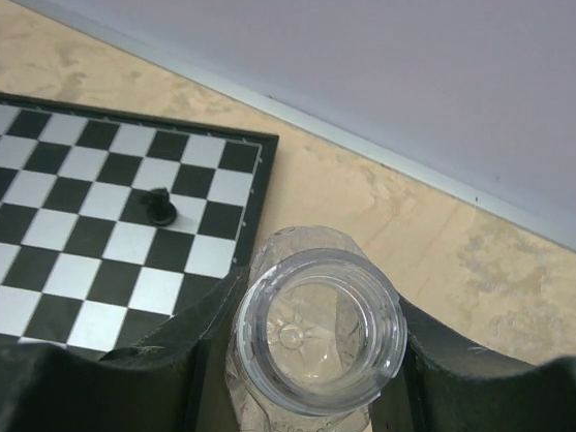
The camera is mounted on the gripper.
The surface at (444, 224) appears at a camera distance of 39.1 cm.
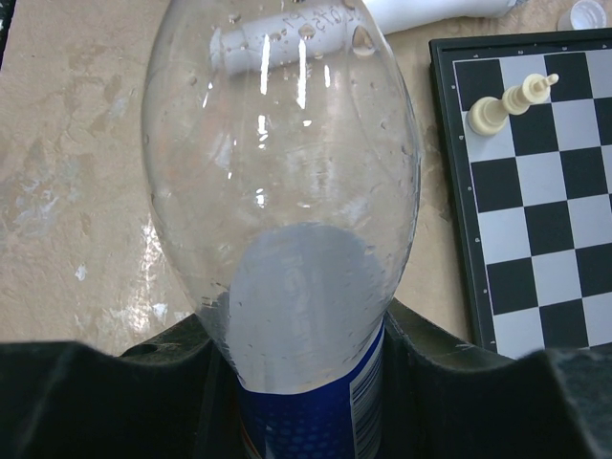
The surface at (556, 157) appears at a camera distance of 26.7 cm.
